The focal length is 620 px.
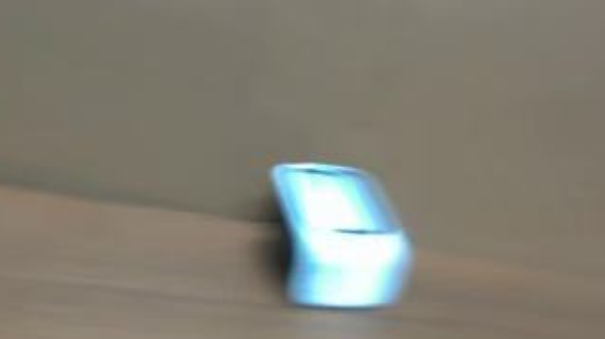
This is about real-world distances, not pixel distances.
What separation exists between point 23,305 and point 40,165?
22.2cm

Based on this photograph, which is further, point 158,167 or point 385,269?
point 158,167

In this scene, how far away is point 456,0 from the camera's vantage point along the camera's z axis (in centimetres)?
65.7

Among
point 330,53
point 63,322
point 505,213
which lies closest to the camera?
point 63,322

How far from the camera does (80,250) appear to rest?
1.624ft

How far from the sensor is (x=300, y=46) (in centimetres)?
62.5

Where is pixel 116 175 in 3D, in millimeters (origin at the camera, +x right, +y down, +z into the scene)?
(-192, 6, 618)

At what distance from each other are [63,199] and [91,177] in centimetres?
4.9

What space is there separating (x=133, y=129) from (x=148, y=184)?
0.062 metres

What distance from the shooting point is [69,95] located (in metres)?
0.575

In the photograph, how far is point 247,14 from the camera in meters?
0.597

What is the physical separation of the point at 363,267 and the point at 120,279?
0.206 metres

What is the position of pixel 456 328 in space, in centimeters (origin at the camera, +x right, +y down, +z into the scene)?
(13.7, 14.5, 56.9)

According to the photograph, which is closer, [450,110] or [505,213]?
[450,110]

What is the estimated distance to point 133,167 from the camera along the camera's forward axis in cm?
62.1

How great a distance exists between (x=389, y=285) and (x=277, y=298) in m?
0.104

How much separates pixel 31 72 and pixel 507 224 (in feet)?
1.896

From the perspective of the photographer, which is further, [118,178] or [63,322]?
[118,178]

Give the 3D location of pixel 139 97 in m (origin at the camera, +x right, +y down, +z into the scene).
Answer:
(-0.161, -0.070, 0.596)

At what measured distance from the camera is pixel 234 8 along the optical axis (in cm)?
59.1

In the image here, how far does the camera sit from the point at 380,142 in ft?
2.281

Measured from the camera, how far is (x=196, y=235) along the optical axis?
0.585 meters

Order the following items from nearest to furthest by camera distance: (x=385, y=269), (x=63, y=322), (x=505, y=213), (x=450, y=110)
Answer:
(x=63, y=322)
(x=385, y=269)
(x=450, y=110)
(x=505, y=213)
